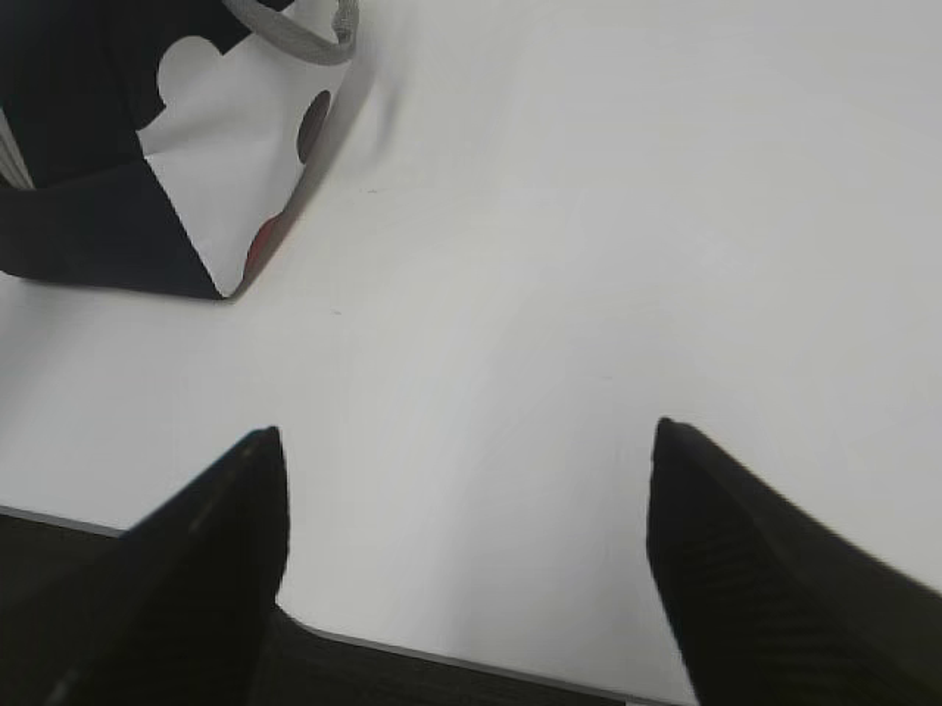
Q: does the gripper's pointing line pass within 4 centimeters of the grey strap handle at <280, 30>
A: no
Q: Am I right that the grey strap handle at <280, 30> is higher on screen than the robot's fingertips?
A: yes
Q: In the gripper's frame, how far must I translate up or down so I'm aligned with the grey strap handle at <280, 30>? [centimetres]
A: 5.7 centimeters up
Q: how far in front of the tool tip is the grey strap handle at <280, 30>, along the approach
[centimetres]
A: 30.5 centimeters
